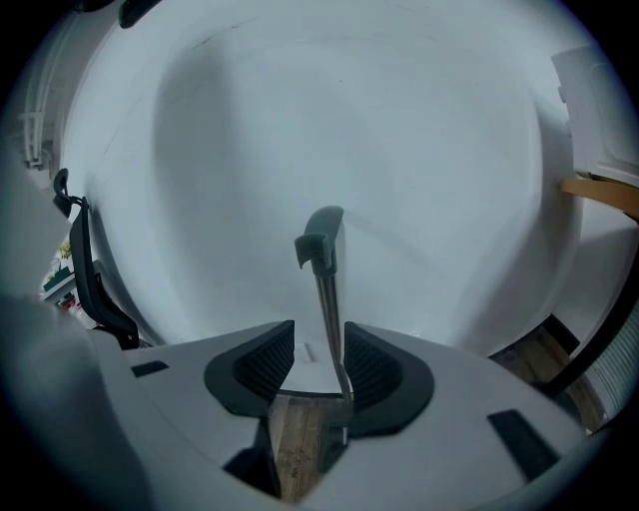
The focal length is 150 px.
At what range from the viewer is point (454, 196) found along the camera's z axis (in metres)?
0.16

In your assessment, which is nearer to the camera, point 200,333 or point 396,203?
point 396,203

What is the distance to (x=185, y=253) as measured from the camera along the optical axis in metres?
0.24

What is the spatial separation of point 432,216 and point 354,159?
0.431 ft

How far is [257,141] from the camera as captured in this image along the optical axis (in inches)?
6.37

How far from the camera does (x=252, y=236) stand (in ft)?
0.71

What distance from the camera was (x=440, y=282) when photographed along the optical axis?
0.717 feet

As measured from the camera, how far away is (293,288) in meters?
0.25

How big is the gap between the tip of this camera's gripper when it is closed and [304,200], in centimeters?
14.8

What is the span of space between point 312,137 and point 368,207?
4.43 inches

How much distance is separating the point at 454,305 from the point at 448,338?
12.1 cm

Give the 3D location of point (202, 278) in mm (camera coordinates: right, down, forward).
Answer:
(-247, 54, 266)

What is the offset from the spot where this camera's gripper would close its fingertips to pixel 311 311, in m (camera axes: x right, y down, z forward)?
(-0.010, 0.055, 0.157)

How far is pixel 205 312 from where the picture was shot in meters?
0.31

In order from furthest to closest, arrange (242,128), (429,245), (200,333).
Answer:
(200,333) → (429,245) → (242,128)

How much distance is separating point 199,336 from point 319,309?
43.9 centimetres

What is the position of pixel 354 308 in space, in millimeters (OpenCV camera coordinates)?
(60, 98, 252)

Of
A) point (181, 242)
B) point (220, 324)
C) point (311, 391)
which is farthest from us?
point (311, 391)

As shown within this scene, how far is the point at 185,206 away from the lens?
0.21 metres

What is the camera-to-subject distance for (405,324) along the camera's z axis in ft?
0.85

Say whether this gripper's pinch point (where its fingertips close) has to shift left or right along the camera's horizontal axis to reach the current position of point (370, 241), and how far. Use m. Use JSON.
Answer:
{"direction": "right", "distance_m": 0.077}

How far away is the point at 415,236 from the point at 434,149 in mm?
121

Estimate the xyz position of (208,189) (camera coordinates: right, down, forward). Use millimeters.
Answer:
(-174, -99, 192)

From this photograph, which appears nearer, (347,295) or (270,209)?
(270,209)

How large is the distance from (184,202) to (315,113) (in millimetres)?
252

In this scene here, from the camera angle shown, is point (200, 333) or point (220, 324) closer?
point (220, 324)

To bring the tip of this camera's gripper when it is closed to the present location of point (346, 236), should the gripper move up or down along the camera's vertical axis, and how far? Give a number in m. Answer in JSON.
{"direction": "up", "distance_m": 0.076}
